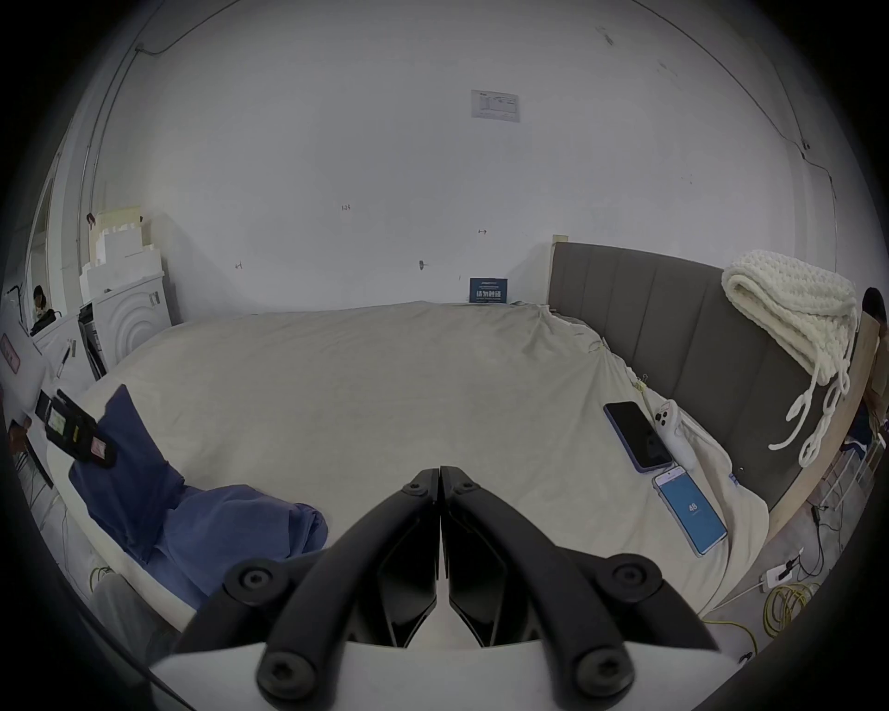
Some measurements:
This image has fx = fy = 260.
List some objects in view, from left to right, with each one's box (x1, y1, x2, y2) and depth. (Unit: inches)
- dark blue sign: [469, 278, 507, 303]; 47.1 in
- smartphone: [603, 401, 674, 473]; 13.0 in

